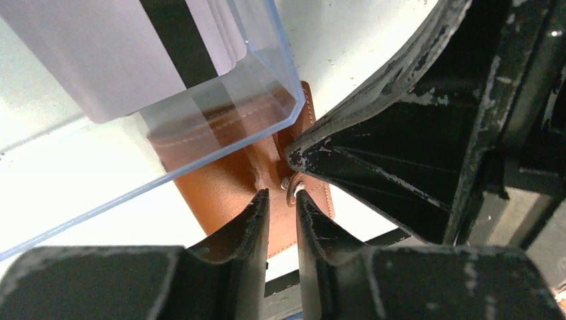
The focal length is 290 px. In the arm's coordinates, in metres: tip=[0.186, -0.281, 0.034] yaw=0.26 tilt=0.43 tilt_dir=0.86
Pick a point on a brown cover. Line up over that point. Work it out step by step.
Brown cover: pixel (219, 188)
Where the gripper would land: (272, 178)
Error right in the picture ~ -0.029 m
Error up in the picture ~ 0.003 m
Picture right, in the arm's axes = (cos(yaw), sin(yaw)) = (cos(0.26), sin(0.26)) = (0.966, 0.257)
Picture up, in the arm's axes = (-sin(yaw), cos(yaw)) = (-0.257, 0.966)
Move = error right * picture right + error up * picture up = -0.029 * (0.966, 0.257) + 0.003 * (-0.257, 0.966) = (-0.029, -0.005) m
Target = tip + move = (0.186, -0.281) + (-0.029, -0.005) = (0.157, -0.286) m
Distance to move = sqrt((-0.029)**2 + (-0.005)**2) = 0.029 m
Lined up before the move (within 0.02 m)? 0.029 >= 0.02, so no
